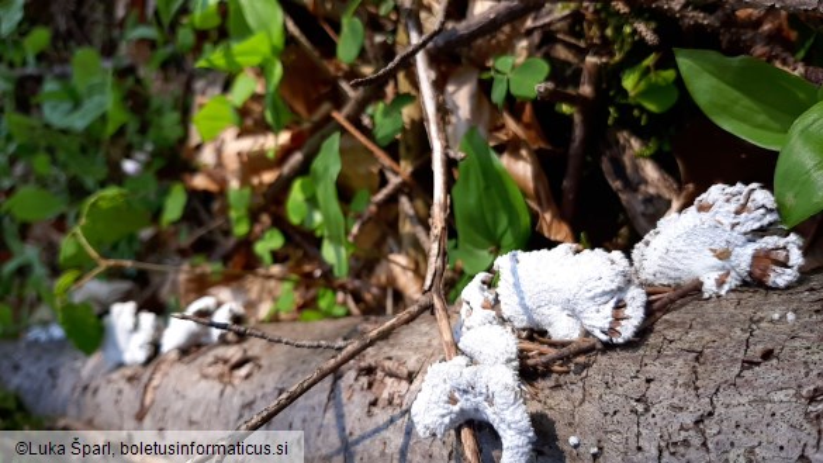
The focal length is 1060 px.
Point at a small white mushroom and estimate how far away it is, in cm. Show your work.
Pixel: (571, 293)
Edges: (500, 280), (645, 306)
Apparent size = sqrt((645 - 500)^2 + (306 - 280)^2) = 147 px
True size: about 2.8 cm
Distance = focal length * true size / apparent size = 1060 * 2.8 / 147 = 20.2 cm
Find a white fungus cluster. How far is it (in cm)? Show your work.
Pixel: (721, 244)
Edges: (632, 255), (796, 235)
Apparent size = sqrt((796 - 632)^2 + (255 - 235)^2) = 165 px
True size: about 3.0 cm
Distance = focal length * true size / apparent size = 1060 * 3.0 / 165 = 19.3 cm
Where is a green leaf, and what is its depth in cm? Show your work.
Pixel: (494, 207)
Edges: (476, 128), (490, 262)
Apparent size = sqrt((490 - 476)^2 + (262 - 128)^2) = 135 px
True size: about 3.0 cm
Distance = focal length * true size / apparent size = 1060 * 3.0 / 135 = 23.6 cm
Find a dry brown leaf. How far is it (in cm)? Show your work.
Pixel: (536, 190)
Edges: (509, 142), (563, 241)
Apparent size = sqrt((563 - 509)^2 + (241 - 142)^2) = 113 px
True size: about 2.6 cm
Distance = focal length * true size / apparent size = 1060 * 2.6 / 113 = 24.4 cm
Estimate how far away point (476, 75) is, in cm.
26.4
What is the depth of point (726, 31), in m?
0.223
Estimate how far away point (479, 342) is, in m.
0.200
